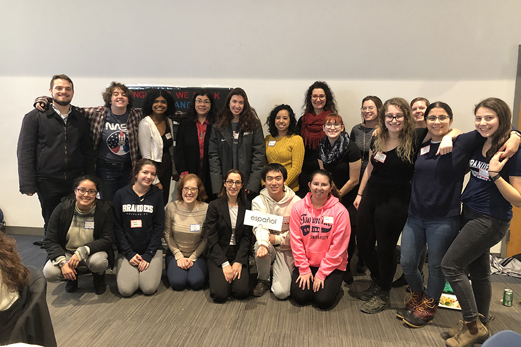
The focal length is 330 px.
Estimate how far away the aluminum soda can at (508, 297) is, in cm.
274.8
